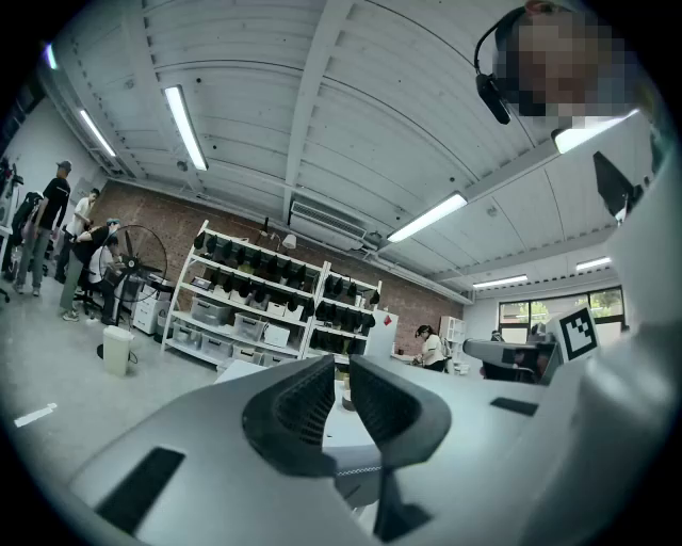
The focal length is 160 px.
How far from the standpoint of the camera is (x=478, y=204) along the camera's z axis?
5.752 feet

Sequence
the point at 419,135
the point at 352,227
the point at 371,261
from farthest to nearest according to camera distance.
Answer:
the point at 371,261 → the point at 352,227 → the point at 419,135

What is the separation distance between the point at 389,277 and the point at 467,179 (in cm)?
290.0

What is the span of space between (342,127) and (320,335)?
9.309 ft

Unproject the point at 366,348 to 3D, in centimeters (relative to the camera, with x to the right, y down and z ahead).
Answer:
(49.0, 128.8, 275.0)

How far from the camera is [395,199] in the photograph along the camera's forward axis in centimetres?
228.7

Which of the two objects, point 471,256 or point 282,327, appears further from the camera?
point 471,256

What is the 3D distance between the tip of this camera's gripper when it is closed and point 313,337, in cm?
251.5

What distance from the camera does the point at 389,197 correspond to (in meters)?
2.287

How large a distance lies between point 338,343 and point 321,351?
325 mm

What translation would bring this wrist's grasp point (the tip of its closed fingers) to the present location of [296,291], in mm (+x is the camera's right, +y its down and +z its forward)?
(-667, 175, 2355)

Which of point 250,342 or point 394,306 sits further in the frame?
point 394,306

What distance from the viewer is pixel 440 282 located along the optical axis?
448.8 centimetres

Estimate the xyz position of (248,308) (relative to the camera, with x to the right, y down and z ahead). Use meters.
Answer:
(-1.339, 0.471, 2.191)

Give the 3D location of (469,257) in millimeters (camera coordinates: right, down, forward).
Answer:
(2938, -442, 3034)

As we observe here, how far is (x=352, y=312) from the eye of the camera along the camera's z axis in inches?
109.99

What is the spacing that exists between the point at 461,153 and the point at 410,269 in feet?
11.419

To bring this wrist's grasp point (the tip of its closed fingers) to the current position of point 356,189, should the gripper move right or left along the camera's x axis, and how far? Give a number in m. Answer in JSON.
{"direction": "right", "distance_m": 0.263}

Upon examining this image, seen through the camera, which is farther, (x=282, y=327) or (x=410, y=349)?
(x=410, y=349)

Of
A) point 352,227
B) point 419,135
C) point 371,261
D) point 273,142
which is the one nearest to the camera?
point 419,135

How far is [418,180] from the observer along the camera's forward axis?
1.822 metres

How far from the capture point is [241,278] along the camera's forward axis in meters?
2.391

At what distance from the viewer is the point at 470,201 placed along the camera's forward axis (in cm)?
158.1

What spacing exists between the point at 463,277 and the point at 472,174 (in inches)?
135.02

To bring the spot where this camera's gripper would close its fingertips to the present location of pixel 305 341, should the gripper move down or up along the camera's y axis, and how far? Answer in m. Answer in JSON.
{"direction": "down", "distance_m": 0.962}

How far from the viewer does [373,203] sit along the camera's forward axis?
8.215ft

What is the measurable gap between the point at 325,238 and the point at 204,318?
2.644 m
